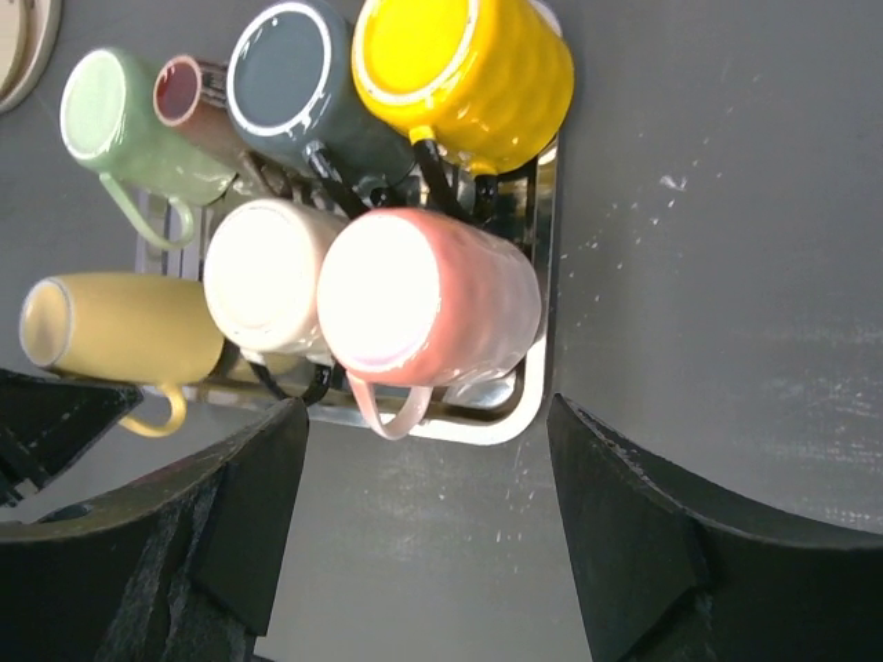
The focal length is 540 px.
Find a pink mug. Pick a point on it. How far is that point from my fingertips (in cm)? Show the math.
Where the fingertips would meet: at (428, 409), depth ≈ 14.9 cm
Pink mug: at (431, 302), depth ≈ 22.8 cm
Ahead = object depth − fingertip depth = 22.8 − 14.9 = 7.9 cm
Right of the fingertips ≈ -0.1 cm
Down from the fingertips ≈ -3.4 cm
Straight-line distance = √(ahead² + right² + down²) = √(7.9² + (-0.1)² + (-3.4)²) = 8.6 cm
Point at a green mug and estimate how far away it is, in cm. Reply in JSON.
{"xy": [115, 137], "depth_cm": 33.8}
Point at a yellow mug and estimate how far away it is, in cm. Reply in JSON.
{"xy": [117, 327], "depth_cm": 33.0}
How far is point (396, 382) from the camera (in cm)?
24.7
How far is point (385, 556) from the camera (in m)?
0.349
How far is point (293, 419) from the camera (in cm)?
13.1
